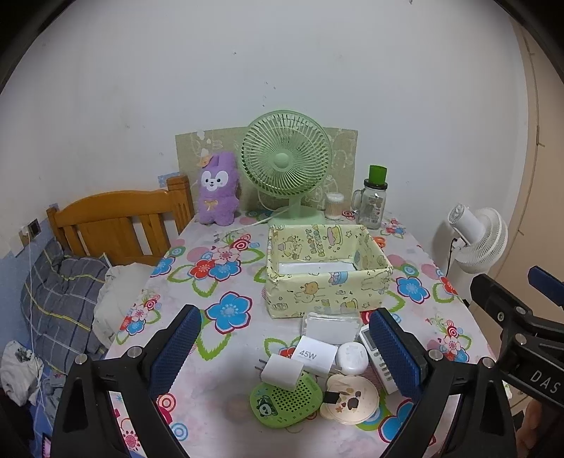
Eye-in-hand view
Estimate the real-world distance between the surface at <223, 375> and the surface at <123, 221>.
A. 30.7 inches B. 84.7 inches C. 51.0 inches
A
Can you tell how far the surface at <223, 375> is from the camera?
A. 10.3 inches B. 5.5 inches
A
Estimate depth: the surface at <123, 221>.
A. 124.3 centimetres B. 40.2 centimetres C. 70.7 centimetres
C
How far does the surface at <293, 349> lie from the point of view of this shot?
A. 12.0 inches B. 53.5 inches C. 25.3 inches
A
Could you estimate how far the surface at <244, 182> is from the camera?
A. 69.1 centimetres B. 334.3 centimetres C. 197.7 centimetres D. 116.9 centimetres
A
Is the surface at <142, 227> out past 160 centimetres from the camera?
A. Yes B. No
B
